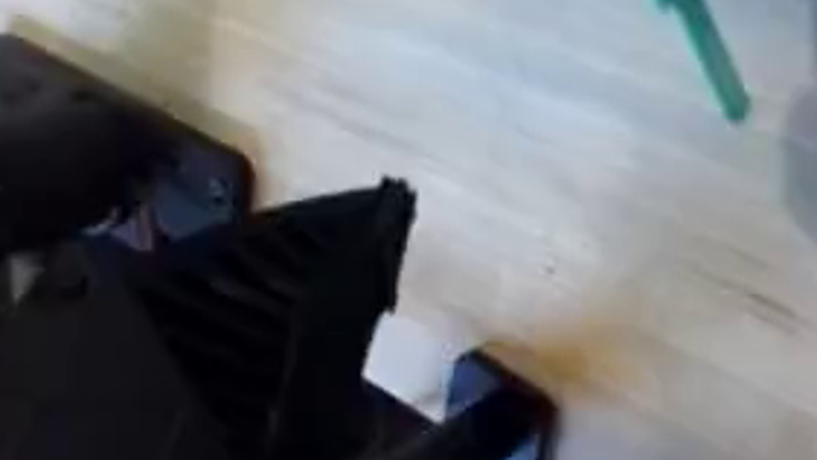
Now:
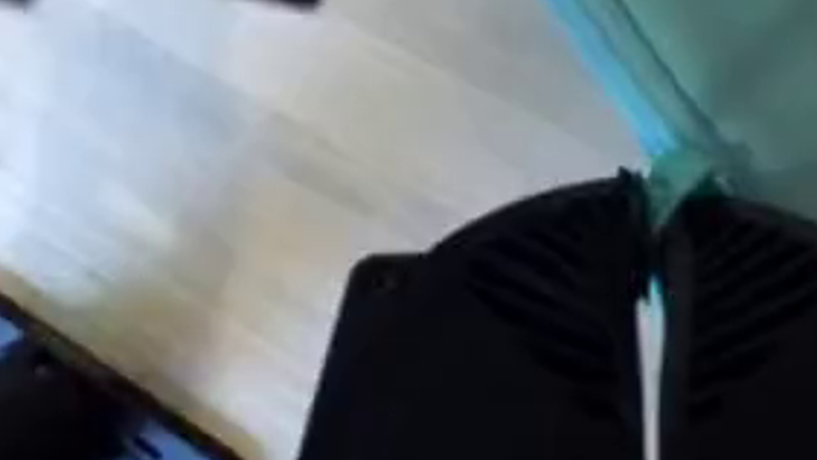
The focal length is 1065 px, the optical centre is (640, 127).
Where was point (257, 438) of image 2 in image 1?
[255, 131]
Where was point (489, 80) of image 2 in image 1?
out of view
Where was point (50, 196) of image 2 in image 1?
out of view
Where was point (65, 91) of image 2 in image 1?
out of view
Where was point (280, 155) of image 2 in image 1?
out of view
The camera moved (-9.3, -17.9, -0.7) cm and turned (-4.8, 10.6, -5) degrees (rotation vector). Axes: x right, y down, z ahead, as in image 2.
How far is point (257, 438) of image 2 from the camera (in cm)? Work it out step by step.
Match in image 1: (255, 131)
Lens distortion: small
Corrected for the turn = (255, 131) rotated by (4.8, -10.6, 5) degrees = (16, -8)
Disparity in y = -8 − 438 = -446 px
Pixels from centre = -8 − 127 = -135 px
Depth = (focal length × move down − pixels from centre × move ahead) / disparity = (1065 × (-17.9) − (-135) × (-0.7)) / (-446) = (-19063.5 − 94.5) / (-446) = -19158 / (-446) = 43.0 cm
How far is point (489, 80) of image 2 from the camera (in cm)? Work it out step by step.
Match in image 1: out of view, so can't triangulate
Depth by eye ≈ 34.7 cm
